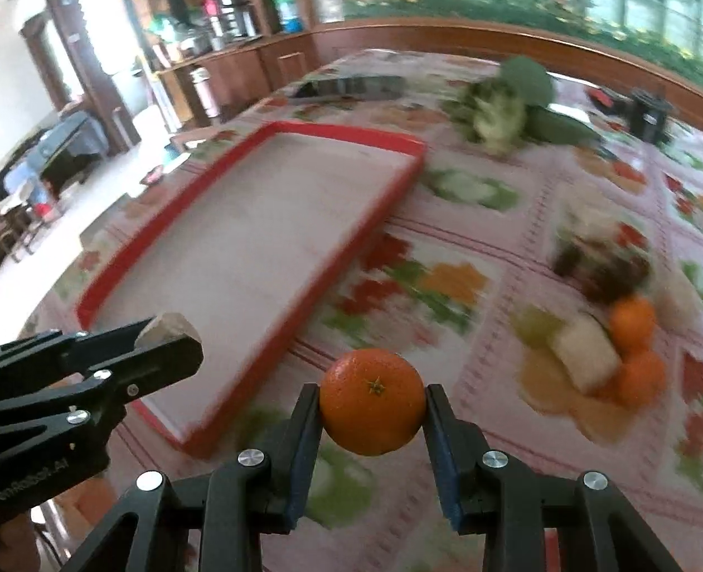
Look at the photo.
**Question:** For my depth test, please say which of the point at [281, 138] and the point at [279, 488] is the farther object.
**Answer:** the point at [281, 138]

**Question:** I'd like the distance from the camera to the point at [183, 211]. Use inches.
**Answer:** about 12.4 inches

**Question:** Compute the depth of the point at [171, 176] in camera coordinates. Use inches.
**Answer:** about 15.2 inches

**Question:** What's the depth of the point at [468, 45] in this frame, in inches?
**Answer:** about 36.8 inches

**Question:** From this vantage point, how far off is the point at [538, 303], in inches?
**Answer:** about 7.6 inches

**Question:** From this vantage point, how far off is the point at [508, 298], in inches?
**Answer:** about 7.9 inches

